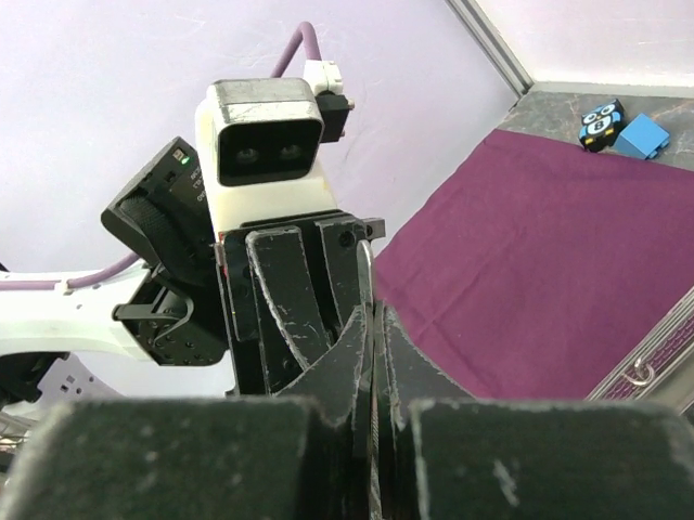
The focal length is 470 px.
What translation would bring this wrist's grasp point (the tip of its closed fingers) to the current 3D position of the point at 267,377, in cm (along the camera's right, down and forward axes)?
(-4.4, 3.4, 6.0)

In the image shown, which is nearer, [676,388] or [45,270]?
[676,388]

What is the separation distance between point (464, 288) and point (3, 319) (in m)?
0.468

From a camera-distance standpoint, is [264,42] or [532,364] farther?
[264,42]

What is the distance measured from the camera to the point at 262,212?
213mm

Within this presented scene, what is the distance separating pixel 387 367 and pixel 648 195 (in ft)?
1.595

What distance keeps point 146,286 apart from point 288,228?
18.4 centimetres

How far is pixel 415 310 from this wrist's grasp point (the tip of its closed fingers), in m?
0.504

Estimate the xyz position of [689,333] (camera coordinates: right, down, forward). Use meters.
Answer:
(0.229, 0.049, 0.296)

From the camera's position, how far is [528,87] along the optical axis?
0.835 meters

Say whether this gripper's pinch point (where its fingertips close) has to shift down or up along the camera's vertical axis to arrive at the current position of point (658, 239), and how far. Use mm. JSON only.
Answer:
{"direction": "up", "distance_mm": 36}

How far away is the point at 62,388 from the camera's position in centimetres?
47.8

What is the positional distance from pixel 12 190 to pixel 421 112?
664 millimetres

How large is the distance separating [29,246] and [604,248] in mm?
829

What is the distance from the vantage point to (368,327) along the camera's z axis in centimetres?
12.1

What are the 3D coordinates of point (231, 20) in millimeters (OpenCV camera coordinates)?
(-173, -364, 721)

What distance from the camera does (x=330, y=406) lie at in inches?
2.86

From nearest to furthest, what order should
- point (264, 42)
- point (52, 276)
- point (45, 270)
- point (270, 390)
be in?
point (270, 390) → point (52, 276) → point (264, 42) → point (45, 270)

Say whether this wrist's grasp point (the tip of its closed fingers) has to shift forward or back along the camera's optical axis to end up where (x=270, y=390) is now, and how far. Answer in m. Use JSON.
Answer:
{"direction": "forward", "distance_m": 0.060}

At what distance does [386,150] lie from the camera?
33.14 inches

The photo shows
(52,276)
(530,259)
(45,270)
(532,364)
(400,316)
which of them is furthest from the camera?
(45,270)

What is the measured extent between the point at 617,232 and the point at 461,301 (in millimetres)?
198

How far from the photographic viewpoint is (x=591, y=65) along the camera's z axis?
0.649 meters

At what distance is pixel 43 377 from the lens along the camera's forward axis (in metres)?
0.461

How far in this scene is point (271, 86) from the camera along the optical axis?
18.7cm

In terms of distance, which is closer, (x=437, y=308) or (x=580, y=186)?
(x=580, y=186)

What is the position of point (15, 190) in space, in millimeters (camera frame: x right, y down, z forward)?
(-501, -106, 745)
